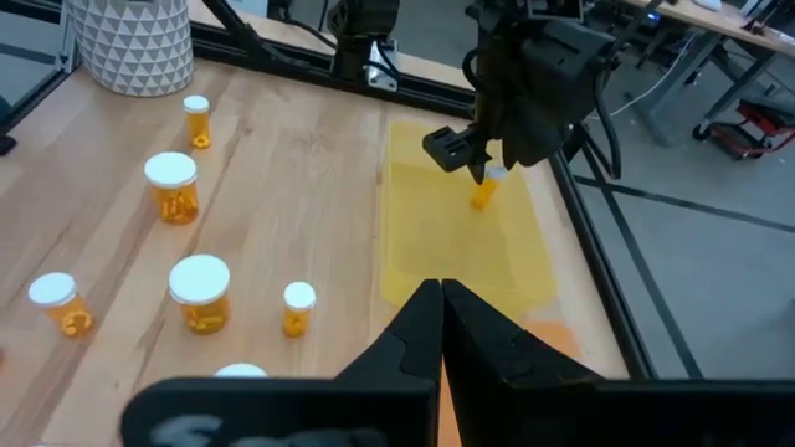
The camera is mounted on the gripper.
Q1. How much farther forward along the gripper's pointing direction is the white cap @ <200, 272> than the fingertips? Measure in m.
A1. 0.196 m

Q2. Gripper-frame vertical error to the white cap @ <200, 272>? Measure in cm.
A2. Down 9.4 cm

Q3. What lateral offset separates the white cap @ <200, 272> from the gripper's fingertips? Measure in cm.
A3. Left 17.2 cm

